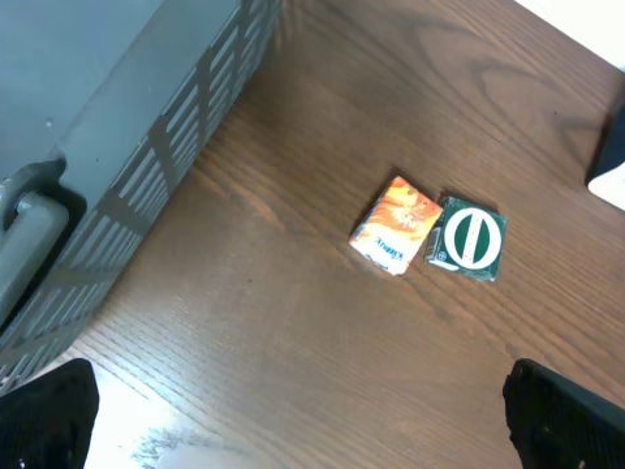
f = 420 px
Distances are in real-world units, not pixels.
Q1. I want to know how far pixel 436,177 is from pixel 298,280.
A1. 0.172 m

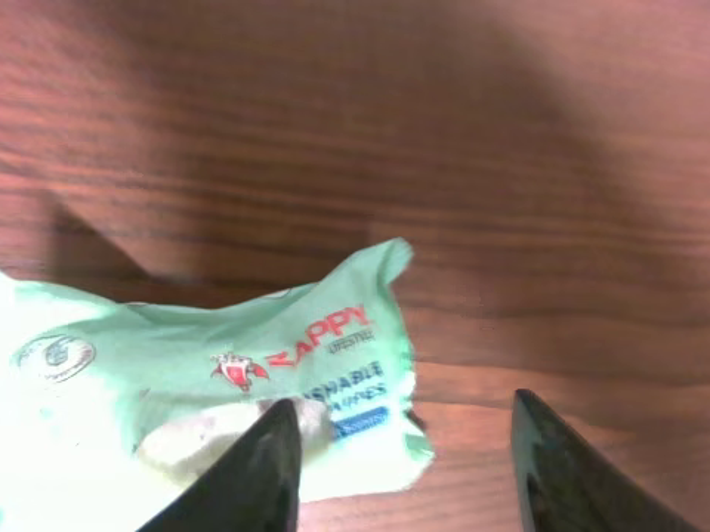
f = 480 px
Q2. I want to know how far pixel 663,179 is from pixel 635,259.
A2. 0.041 m

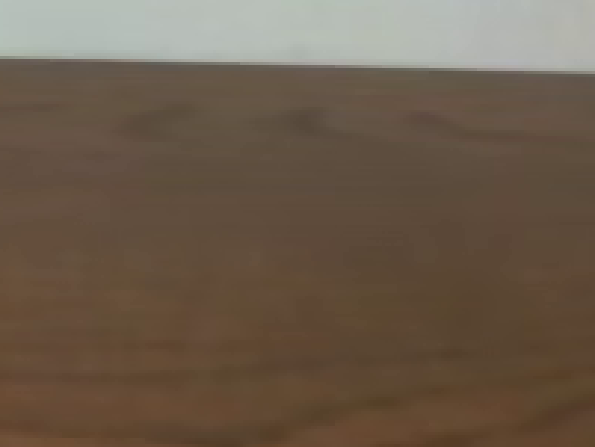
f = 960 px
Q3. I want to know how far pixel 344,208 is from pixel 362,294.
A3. 0.070 m

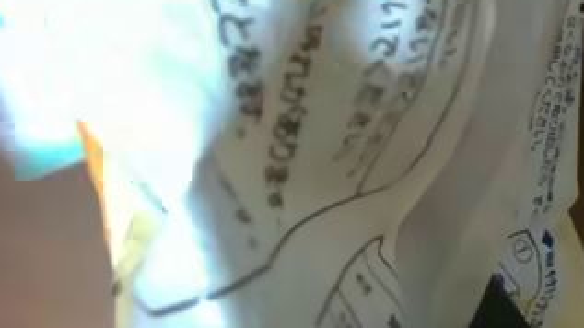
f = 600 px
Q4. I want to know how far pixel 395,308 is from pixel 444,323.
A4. 0.013 m

